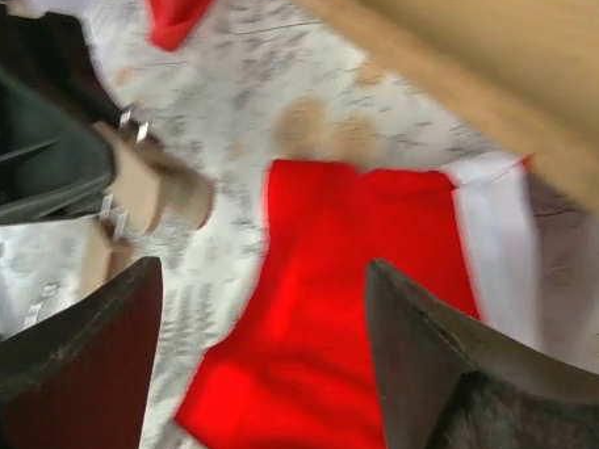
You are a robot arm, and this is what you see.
1. Checking: how far is the point at (4, 301) from my camera right now (centimetres)?
57.6 cm
2. What's the as-the-crow-flies distance from the point at (250, 286) to the point at (20, 96) (centimetres)?
15.7 cm
3. In the actual world, the point at (288, 382) is how far from the point at (15, 243) (centimetres)?
41.9 cm
4. Which of the two, the point at (222, 336) or the point at (122, 156), is further from the camera?
the point at (222, 336)
5. Is it the case that the point at (20, 96) lies farther from the camera than the point at (250, 286)? (Y/N)
N
6. With the point at (288, 382) as zero, what's the depth of the point at (15, 243) (centimetres)?
29.3 cm
7. Say how far the point at (122, 156) is from the point at (4, 301). Answer in centimetres.
46.2 cm
